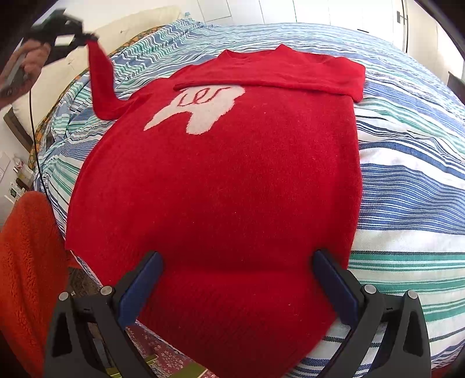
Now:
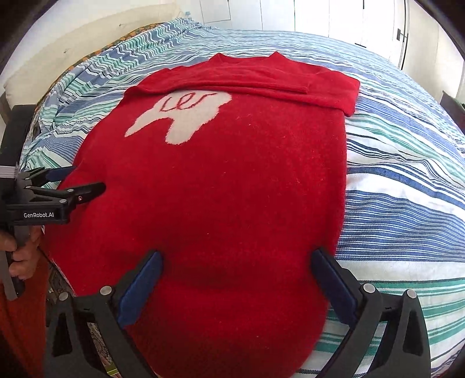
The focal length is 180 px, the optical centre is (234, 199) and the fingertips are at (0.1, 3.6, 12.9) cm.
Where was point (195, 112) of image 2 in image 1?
[212, 105]
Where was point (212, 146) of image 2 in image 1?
[231, 134]
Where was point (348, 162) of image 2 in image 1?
[359, 140]
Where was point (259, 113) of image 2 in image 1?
[273, 102]
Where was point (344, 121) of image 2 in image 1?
[353, 106]
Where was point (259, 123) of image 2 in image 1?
[274, 111]
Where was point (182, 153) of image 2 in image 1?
[204, 142]
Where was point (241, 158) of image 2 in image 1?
[255, 144]
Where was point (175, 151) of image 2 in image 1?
[194, 140]
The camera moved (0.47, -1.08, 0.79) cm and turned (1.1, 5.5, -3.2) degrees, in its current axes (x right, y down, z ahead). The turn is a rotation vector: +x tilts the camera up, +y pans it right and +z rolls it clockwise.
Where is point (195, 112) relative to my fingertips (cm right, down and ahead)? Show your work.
Match in image 1: (212, 105)
Lens distortion: too large to triangulate
Estimated depth ≈ 16.4 cm
Right of the camera ≈ -4.0 cm
Down from the camera ≈ -8.9 cm
From the fingertips = (right, down, depth) - fingertips = (-4.0, -8.9, 16.4) - (0.1, 3.6, 12.9) = (-4.1, -12.5, 3.5) cm
Between the fingers? no
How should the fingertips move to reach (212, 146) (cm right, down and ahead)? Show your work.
Match in image 1: (231, 134)
Lens distortion: too large to triangulate
Estimated depth ≈ 13.0 cm
Right of the camera ≈ -1.7 cm
Down from the camera ≈ -4.0 cm
From the fingertips = (right, down, depth) - fingertips = (-1.7, -4.0, 13.0) - (0.1, 3.6, 12.9) = (-1.8, -7.6, 0.1) cm
Between the fingers? no
